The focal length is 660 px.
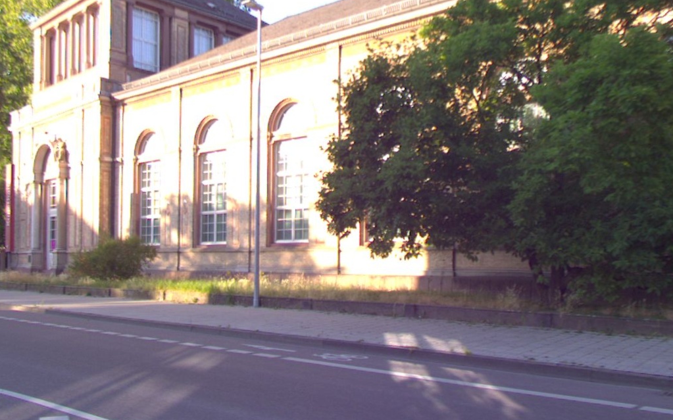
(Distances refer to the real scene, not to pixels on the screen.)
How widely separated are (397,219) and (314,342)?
4.03 meters

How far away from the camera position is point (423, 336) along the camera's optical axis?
1248 centimetres

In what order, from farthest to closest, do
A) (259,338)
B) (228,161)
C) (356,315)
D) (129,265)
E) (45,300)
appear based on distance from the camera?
1. (228,161)
2. (129,265)
3. (45,300)
4. (356,315)
5. (259,338)

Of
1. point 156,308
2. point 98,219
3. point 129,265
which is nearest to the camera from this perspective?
point 156,308

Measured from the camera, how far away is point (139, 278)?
27564 millimetres

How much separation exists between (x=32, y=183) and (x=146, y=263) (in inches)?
650

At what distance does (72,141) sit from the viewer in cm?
3682

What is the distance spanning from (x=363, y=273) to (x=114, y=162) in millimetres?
17228

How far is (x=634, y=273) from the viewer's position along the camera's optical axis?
13066mm

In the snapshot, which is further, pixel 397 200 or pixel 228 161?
pixel 228 161

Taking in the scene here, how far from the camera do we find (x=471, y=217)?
15360 mm

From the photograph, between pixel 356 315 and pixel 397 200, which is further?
pixel 356 315

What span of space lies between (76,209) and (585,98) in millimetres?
30925

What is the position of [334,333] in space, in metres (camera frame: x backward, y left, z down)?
(-13.22, 0.04, 2.44)

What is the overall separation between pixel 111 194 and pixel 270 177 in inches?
456

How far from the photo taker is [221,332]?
14.2m

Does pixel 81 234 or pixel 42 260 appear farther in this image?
pixel 42 260

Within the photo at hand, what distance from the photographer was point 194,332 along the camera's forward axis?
14.8 m

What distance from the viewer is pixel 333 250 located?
24719 millimetres

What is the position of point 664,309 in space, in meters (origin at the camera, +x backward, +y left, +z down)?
(-14.34, -7.20, 2.13)

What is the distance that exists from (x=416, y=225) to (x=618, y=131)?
5.24 meters

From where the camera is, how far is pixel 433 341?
1170 cm

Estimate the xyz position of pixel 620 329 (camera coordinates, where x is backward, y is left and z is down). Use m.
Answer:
(-12.54, -5.46, 2.24)
